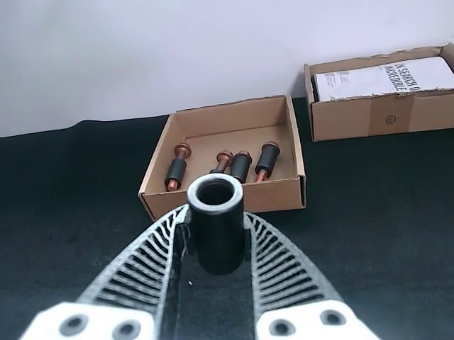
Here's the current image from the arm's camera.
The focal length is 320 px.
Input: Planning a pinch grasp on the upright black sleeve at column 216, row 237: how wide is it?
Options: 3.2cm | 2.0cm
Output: 2.0cm
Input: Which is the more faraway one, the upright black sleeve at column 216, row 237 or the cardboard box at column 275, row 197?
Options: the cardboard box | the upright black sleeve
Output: the cardboard box
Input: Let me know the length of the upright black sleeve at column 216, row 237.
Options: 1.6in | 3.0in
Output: 1.6in
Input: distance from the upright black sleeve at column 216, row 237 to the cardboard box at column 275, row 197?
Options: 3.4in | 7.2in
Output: 7.2in
